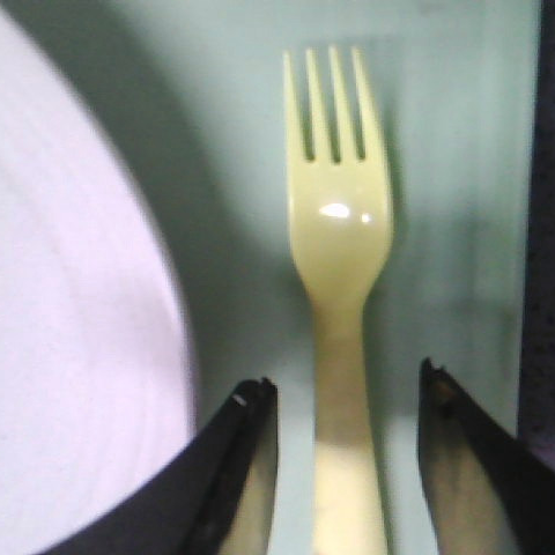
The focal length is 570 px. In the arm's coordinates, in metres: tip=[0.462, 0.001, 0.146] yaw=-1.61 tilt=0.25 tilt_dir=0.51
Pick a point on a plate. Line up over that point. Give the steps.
Plate: at (79, 375)
Spot straight below the gripper: (359, 383)
Offset right in the image ≈ -0.073 m
Offset up in the image ≈ -0.001 m
Image right, in the arm's axes = (cos(yaw), sin(yaw)) = (cos(-1.61), sin(-1.61)) = (-0.039, -0.999)
Image up, in the arm's axes = (-sin(yaw), cos(yaw)) = (0.999, -0.039)
Move = offset right × image right + offset up × image up = -0.073 × (-0.039, -0.999) + (-0.001) × (0.999, -0.039) = (0.002, 0.073) m
Goal = tip + move = (0.462, 0.001) + (0.002, 0.073) = (0.464, 0.074) m
Length of the move = √(0.002² + 0.073²) = 0.073 m
Lined up already (within 0.02 m)? 0.073 ≥ 0.02, so no
